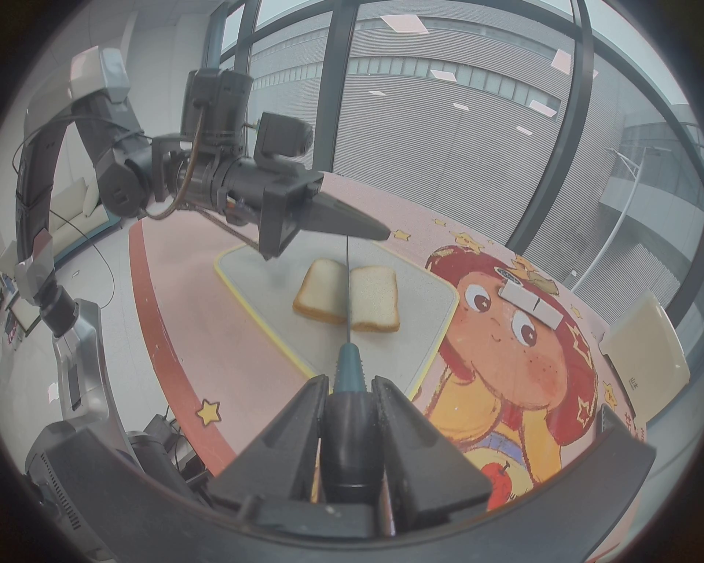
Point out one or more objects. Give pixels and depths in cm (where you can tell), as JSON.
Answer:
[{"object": "bread", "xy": [374, 297], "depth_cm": 18.3}, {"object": "knife blade", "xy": [348, 286]}]

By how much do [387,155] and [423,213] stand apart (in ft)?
3.229

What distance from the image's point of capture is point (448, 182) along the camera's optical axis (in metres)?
1.002

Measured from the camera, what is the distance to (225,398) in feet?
0.350

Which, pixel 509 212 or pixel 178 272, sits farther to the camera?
pixel 509 212

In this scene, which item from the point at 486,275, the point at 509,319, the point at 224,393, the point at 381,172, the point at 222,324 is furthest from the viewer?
the point at 381,172

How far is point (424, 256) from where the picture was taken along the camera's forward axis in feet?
0.924

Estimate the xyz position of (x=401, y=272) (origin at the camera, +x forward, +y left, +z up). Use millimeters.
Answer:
(239, -64, 11)

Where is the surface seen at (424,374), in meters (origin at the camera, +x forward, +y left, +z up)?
(0.143, -0.061, -0.077)

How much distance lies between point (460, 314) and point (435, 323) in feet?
0.146

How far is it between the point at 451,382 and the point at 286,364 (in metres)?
0.138

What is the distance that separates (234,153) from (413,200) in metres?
1.266

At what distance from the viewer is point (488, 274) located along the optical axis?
0.280 m

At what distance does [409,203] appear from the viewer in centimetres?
47.4

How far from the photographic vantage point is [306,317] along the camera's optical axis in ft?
0.551

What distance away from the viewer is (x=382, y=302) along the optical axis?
0.592 ft

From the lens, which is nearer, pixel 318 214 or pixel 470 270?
pixel 318 214

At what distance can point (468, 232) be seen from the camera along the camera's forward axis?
400 mm
